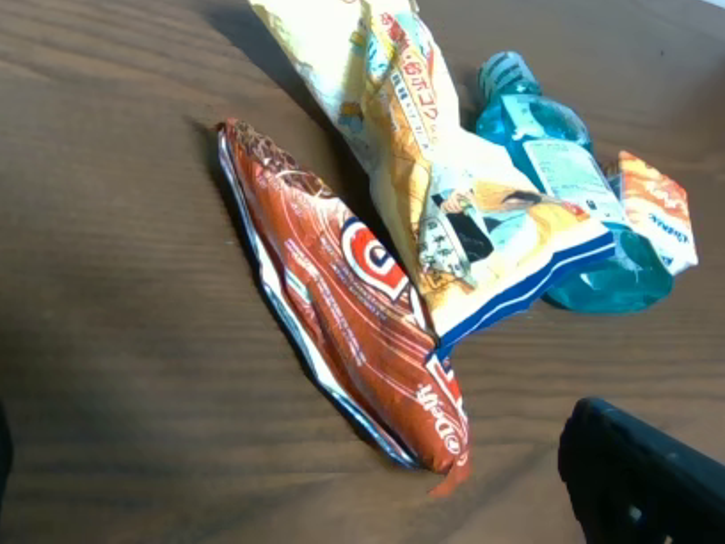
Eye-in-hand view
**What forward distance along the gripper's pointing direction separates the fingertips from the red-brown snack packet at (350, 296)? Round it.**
0.12 m

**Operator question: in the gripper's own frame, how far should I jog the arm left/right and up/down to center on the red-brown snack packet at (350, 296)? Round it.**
right: 0.03 m; down: 0.05 m

